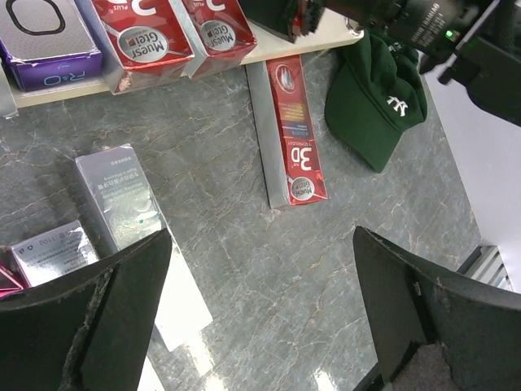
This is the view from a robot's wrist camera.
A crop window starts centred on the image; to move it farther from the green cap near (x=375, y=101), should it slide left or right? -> left
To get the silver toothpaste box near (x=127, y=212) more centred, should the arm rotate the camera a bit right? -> no
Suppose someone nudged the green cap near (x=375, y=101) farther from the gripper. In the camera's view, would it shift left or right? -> right
